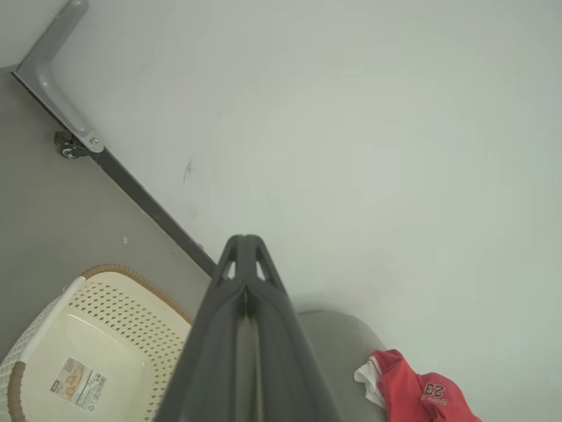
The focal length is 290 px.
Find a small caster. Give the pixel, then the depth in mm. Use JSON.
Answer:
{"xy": [69, 151], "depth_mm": 528}

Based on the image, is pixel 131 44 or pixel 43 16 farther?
pixel 131 44

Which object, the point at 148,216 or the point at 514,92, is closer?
the point at 514,92

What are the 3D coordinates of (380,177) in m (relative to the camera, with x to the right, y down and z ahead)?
(0.200, -0.067, 0.610)

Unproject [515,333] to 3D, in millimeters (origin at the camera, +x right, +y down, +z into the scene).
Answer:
(639, 335, 833)

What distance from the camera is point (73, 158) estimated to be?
54.9 cm

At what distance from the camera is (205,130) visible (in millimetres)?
565

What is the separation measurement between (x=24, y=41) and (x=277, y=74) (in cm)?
40.8

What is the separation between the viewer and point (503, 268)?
0.712 m

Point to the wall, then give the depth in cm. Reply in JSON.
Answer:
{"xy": [344, 147], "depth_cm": 57.7}

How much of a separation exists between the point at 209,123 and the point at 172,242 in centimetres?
32.8

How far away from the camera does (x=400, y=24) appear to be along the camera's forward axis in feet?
1.496

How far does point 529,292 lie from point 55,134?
3.705ft

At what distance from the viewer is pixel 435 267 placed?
73.3cm

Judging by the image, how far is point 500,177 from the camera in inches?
23.37

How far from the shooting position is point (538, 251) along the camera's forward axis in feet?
2.229

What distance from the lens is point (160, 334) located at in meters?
0.488

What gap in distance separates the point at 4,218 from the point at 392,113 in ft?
2.215

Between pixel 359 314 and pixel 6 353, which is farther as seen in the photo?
pixel 359 314
